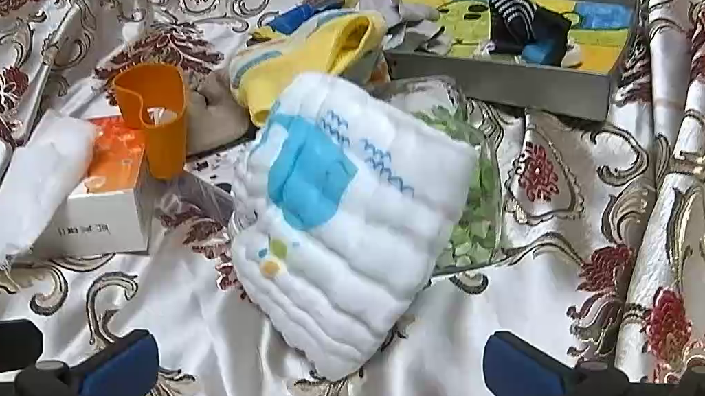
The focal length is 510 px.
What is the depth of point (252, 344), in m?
0.24
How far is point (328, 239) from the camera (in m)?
0.20
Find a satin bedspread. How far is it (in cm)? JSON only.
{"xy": [679, 232], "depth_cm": 17.8}
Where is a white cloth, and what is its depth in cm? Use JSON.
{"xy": [351, 195], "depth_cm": 20.1}
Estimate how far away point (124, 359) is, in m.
0.11
